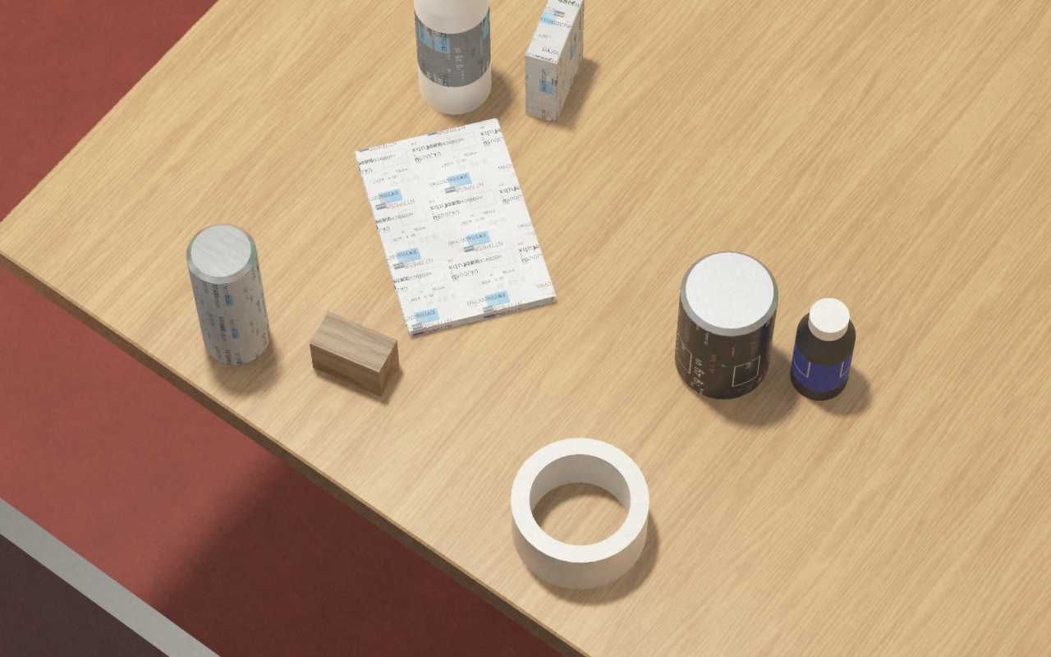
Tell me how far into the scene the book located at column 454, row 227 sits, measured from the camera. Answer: around 2.31 m
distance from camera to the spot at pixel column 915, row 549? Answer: around 2.18 m
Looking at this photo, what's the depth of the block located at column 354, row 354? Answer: around 2.22 m
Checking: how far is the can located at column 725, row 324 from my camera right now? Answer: around 2.15 m
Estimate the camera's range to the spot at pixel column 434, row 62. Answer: around 2.32 m
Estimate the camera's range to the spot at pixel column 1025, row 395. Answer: around 2.25 m
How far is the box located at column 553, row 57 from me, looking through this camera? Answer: around 2.30 m
